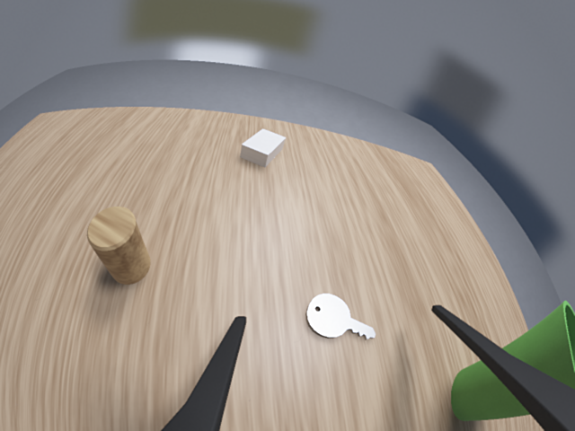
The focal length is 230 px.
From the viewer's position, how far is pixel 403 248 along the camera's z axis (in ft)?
0.600

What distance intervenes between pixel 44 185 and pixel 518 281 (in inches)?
114.48

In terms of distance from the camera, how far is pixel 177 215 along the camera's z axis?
0.478 feet

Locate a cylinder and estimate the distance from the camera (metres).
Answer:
(119, 244), 0.081 metres

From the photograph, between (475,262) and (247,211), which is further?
(475,262)

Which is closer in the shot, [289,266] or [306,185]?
[289,266]

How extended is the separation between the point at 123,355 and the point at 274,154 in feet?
0.678

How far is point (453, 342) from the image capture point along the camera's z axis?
4.89 inches

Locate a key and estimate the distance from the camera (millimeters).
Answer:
[333, 318], 120 millimeters

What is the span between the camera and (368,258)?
6.48 inches

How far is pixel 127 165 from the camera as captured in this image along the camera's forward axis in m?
0.164

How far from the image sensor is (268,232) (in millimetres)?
157

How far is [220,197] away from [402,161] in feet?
0.969

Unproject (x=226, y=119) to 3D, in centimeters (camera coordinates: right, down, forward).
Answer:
(-7.7, -12.2, 26.2)

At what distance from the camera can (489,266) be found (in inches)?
8.07

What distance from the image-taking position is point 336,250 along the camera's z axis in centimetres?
16.1

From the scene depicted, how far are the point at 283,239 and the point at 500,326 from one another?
25.4 centimetres

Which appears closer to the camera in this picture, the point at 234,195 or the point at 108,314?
the point at 108,314

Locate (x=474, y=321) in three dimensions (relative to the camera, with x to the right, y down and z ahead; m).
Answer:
(0.175, 0.098, 0.142)

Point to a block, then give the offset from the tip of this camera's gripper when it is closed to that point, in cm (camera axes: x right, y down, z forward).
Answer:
(262, 147), offset (-5.7, -12.0, 9.6)
